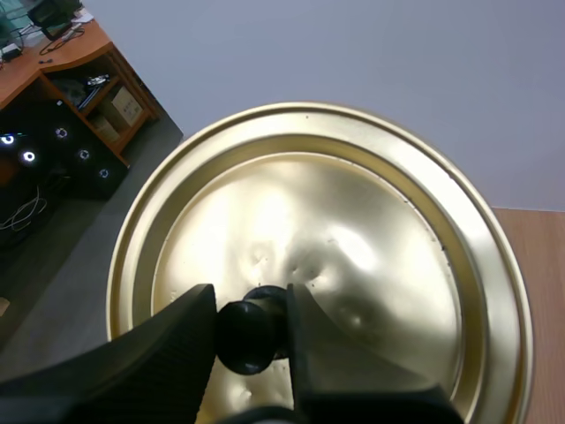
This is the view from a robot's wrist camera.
Input: Are the camera and the point at column 92, row 58 separated by more than 4 m? True or false?
Output: False
Input: From this vantage point, how far off is the point at column 123, row 87 in meters?
Output: 2.17 m
Input: dist the point at column 58, row 347 to the point at column 71, row 343 in meters?
Output: 0.07 m
Input: Check the photo: how much farther is the point at column 71, row 343 than the point at column 461, row 114 in meters?
Output: 1.10 m
